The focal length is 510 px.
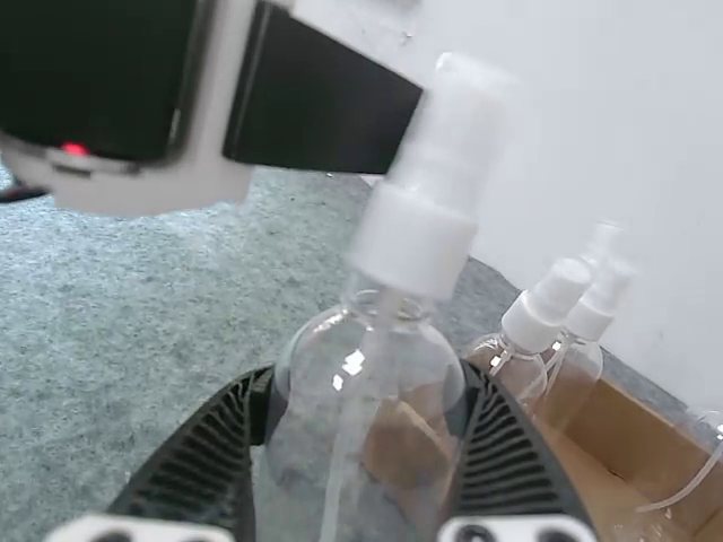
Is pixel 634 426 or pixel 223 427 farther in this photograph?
pixel 634 426

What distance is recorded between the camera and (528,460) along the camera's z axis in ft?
0.288

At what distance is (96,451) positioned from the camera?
0.760 feet

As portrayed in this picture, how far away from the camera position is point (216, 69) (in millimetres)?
78

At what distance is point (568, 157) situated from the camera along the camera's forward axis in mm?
479

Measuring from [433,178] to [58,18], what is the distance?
61 millimetres

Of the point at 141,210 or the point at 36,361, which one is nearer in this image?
the point at 141,210

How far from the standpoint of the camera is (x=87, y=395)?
254 millimetres

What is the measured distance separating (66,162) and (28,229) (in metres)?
0.335

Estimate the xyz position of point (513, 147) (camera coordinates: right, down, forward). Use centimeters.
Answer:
(15.8, -12.1, 51.9)

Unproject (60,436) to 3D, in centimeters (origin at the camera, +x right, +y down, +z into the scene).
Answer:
(-13.4, 7.6, 23.2)

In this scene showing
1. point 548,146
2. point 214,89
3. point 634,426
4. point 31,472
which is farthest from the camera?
point 548,146

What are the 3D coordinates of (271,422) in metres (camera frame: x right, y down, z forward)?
(-0.019, 0.034, 0.114)

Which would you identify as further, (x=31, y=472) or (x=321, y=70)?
(x=31, y=472)

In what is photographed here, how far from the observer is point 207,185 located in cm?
8.8

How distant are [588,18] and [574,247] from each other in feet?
0.660

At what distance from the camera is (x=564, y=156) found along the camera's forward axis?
0.483 m

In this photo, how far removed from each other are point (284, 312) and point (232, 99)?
0.912 feet

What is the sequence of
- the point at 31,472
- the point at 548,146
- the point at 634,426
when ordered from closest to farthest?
the point at 31,472 < the point at 634,426 < the point at 548,146

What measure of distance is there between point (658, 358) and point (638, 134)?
19.4cm

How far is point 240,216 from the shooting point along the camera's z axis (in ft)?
1.486

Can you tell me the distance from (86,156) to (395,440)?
76 millimetres

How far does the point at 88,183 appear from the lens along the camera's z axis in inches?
3.00
